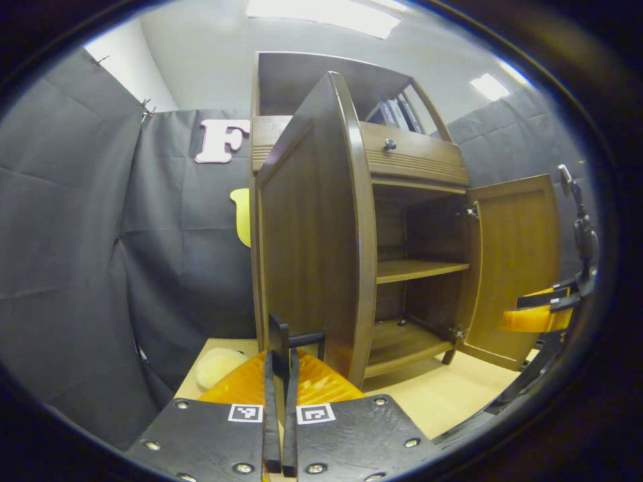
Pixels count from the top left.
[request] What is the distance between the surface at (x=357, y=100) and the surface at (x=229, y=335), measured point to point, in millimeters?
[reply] 1183 millimeters.
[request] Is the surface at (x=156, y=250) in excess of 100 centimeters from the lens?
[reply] No.
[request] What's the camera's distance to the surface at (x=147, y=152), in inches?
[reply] 26.5 inches.
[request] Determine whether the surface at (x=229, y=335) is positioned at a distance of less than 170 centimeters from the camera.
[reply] Yes.
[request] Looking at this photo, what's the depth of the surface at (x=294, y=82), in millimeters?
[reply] 539 millimeters.
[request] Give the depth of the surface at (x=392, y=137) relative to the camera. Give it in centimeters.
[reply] 38.1 centimeters.
